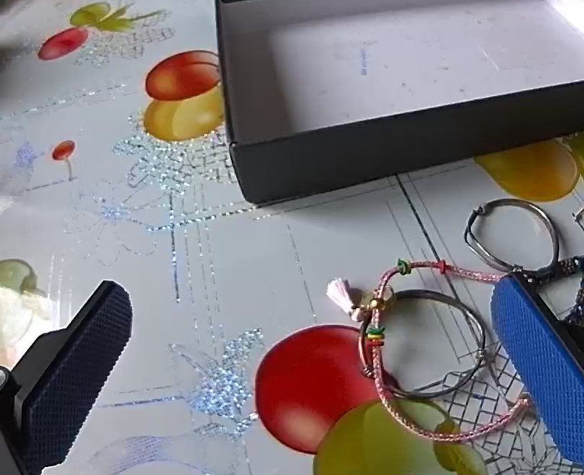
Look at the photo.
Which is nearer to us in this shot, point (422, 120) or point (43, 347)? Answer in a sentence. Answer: Pretty sure it's point (43, 347).
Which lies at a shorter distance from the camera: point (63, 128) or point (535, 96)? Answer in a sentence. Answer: Pretty sure it's point (535, 96).
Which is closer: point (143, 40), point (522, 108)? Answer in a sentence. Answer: Point (522, 108) is closest.
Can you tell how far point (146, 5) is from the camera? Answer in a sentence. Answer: The depth is 0.363 m.
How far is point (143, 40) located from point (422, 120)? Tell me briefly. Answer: Approximately 0.250 m.
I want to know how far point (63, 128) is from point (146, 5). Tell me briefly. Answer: Close to 0.174 m.
